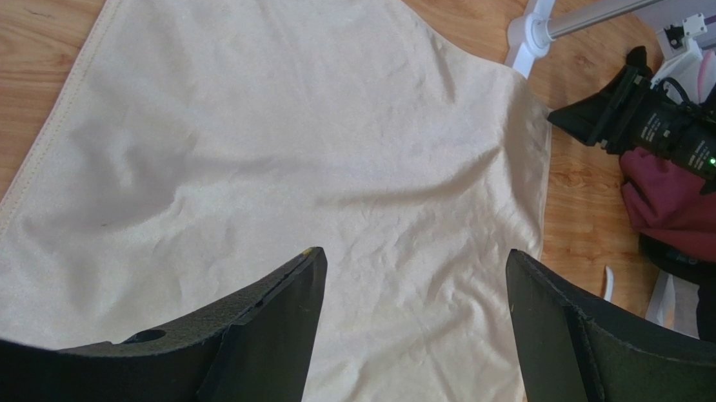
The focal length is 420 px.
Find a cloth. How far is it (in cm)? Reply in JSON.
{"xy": [289, 145], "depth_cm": 33.7}
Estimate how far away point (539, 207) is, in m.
0.55
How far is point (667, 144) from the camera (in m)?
0.46
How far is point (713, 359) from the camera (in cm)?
5.6
